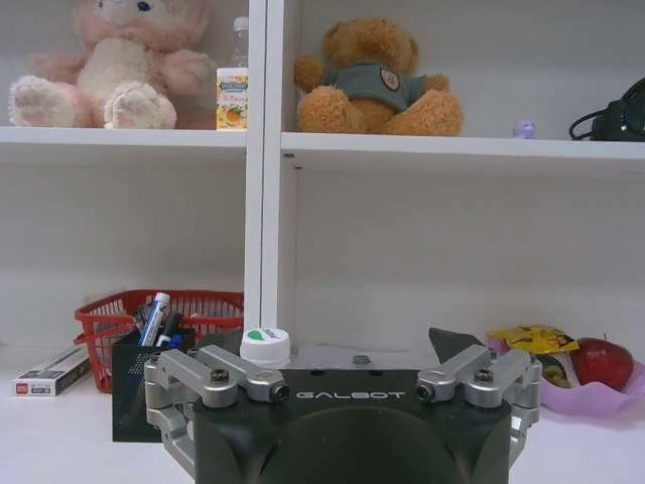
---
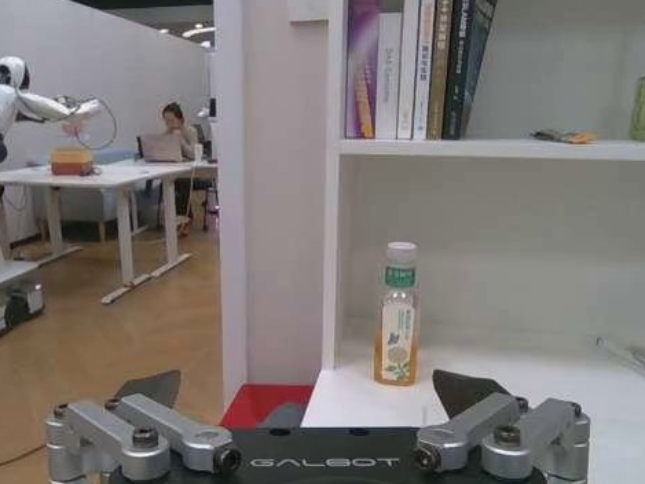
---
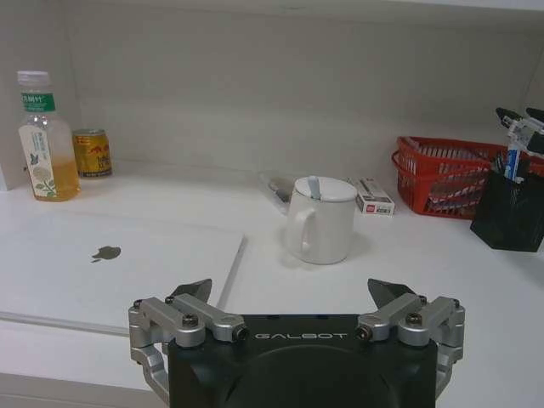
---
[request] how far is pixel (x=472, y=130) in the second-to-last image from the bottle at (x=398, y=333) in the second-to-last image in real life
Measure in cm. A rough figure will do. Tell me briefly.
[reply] roughly 39 centimeters
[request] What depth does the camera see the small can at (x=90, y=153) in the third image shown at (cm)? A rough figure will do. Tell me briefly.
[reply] About 64 centimeters.
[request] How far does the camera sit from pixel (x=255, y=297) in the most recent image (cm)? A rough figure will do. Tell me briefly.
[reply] Estimated at 38 centimeters.
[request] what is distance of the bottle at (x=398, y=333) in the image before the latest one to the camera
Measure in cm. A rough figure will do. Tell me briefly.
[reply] I'd estimate 77 centimeters.
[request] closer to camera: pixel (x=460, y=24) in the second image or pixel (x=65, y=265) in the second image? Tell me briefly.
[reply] The closer one is pixel (x=460, y=24) in the second image.
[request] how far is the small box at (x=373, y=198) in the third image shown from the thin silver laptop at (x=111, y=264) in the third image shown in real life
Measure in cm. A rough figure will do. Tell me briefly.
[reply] I get 45 centimeters.
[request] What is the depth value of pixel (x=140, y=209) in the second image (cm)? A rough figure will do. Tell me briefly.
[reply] It's roughly 492 centimeters from the lens.
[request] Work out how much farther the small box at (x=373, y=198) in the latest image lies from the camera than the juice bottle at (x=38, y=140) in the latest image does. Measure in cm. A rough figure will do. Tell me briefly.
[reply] Around 11 centimeters, I think.
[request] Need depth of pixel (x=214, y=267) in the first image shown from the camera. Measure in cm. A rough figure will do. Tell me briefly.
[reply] 69 centimeters, roughly.
